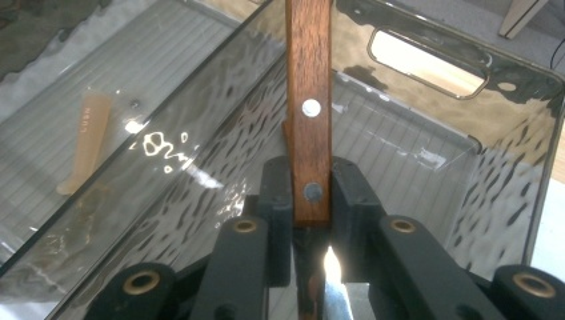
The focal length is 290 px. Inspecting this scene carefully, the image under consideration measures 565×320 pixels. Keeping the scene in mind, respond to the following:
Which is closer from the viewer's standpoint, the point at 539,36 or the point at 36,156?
the point at 36,156

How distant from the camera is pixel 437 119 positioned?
240 mm

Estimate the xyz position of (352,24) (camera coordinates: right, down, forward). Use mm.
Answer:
(53, -103, 219)

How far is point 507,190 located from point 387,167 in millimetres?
77

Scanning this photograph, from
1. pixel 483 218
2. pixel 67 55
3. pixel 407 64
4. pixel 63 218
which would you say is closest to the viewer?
pixel 63 218

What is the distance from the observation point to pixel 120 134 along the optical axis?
0.226m

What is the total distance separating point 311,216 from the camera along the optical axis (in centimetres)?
8.2

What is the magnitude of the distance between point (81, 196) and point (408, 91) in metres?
0.233

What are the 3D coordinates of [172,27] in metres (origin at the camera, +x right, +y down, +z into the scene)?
(-0.105, -0.128, 0.277)

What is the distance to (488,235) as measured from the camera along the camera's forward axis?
0.522 feet

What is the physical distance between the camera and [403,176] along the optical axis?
221 mm

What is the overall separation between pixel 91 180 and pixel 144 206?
2.09 inches

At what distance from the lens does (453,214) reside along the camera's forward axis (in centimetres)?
20.8

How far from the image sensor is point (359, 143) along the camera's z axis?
23.2cm

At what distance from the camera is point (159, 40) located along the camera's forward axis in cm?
26.9

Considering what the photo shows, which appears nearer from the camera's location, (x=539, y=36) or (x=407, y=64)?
(x=407, y=64)

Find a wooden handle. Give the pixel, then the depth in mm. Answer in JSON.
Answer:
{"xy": [308, 100], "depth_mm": 77}

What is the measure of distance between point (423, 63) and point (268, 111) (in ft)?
0.398
